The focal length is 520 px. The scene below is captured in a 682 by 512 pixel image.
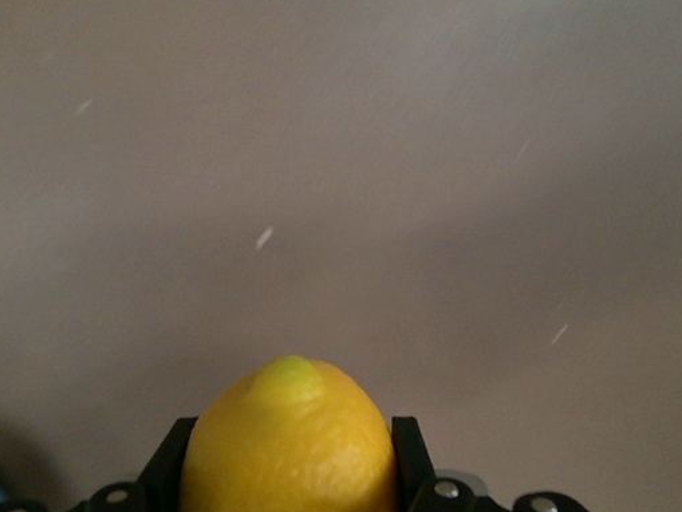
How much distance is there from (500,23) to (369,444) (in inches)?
7.89

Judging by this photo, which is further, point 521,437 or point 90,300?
point 521,437

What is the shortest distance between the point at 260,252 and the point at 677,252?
21.1 centimetres

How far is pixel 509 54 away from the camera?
9.45 inches

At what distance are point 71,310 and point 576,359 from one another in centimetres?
25.9

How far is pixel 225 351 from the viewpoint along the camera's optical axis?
261 millimetres

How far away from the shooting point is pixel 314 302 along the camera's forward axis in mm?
259

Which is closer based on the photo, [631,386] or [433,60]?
[433,60]

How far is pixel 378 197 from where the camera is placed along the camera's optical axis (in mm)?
250

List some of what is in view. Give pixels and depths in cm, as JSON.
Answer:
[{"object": "lemon", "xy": [288, 468], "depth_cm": 11.4}]

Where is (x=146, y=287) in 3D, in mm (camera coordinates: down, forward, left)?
(15, 252, 95)

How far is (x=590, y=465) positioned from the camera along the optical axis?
288 millimetres

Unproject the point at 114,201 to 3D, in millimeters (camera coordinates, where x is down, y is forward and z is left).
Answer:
(-26, 242, 107)

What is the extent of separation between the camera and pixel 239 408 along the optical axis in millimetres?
128

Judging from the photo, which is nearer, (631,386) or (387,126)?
(387,126)

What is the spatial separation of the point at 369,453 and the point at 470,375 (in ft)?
0.53

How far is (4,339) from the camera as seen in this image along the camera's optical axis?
253 mm

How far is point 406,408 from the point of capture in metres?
0.27
